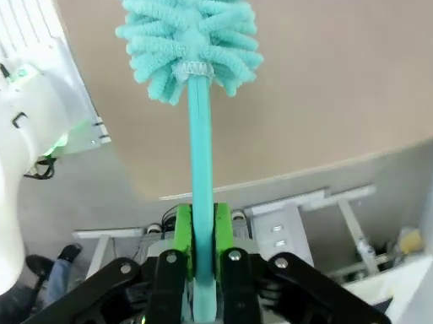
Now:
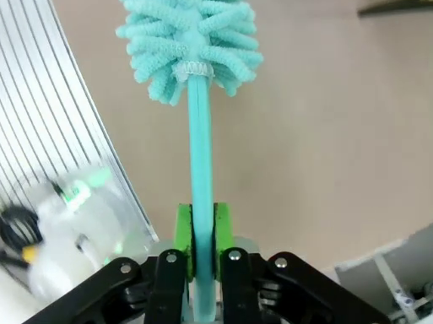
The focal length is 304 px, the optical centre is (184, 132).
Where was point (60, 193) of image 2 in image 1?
[6, 76]
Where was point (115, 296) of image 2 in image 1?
on the gripper
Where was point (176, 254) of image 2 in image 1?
on the gripper
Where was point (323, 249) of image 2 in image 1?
[286, 149]
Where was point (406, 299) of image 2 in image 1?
[368, 248]
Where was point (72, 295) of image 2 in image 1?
on the gripper
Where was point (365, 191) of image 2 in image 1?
[337, 85]
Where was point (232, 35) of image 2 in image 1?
moved
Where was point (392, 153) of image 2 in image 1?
[370, 47]
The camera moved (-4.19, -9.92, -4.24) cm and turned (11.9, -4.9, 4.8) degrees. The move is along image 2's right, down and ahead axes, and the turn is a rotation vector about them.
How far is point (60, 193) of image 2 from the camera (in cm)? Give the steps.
Same point in image 1: (6, 76)
Lens distortion: too large to triangulate
Depth by eye ~ 57.7 cm
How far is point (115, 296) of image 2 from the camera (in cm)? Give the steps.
Same point in image 1: it moves with the camera, so can't triangulate
Depth by eye ~ 9.3 cm
